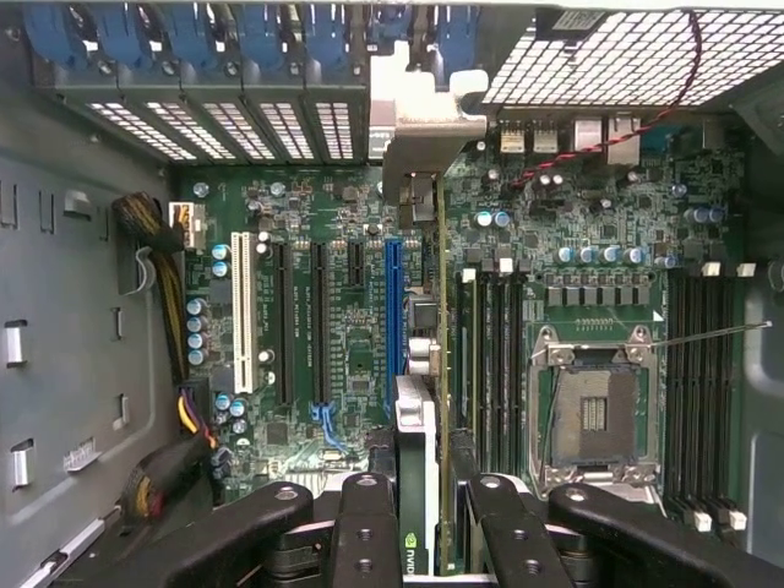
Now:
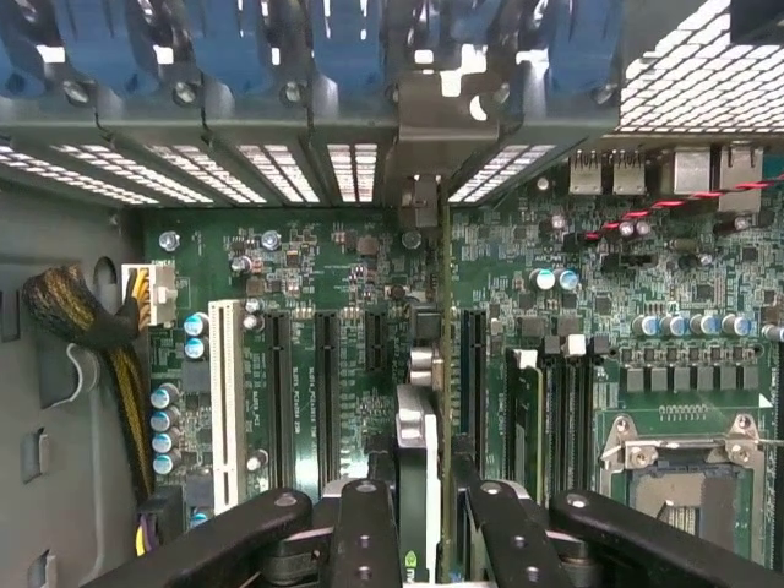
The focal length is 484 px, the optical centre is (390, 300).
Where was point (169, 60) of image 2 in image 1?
[222, 49]
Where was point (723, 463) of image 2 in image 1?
[624, 363]
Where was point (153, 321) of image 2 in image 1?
[191, 244]
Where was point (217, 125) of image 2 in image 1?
[249, 88]
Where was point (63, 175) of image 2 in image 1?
[139, 129]
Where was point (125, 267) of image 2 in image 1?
[171, 204]
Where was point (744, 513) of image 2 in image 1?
[642, 403]
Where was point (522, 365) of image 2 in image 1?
[464, 280]
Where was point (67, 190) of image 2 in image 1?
[137, 142]
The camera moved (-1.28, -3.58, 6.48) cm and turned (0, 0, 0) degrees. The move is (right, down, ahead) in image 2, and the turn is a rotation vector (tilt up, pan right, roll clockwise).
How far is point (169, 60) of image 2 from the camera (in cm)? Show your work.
In image 1: (222, 49)
Lens distortion: small
Without the rotation = (222, 49) rotated by (0, 0, 0) degrees = (222, 49)
Disparity in x = 222 − 169 = 53 px
Pixels from centre = 222 − 390 = -168 px
Depth = (focal length × move right − pixels from centre × move ahead) ÷ disparity = (484 × (-1.28) − (-168) × 6.48) ÷ 53 = (-619.52 − (-1088.64)) ÷ 53 = 469.12 ÷ 53 = 8.9 cm
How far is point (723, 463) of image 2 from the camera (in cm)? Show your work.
In image 1: (624, 363)
Lens distortion: small
Without the rotation = (624, 363) rotated by (0, 0, 0) degrees = (624, 363)
Disparity in y = 363 − 463 = -100 px
Pixels from centre = 363 − 300 = 63 px
Depth = (focal length × move down − pixels from centre × move ahead) ÷ disparity = (484 × (-3.58) − 63 × 6.48) ÷ (-100) = (-1732.72 − 408.24) ÷ (-100) = -2140.96 ÷ (-100) = 21.4 cm
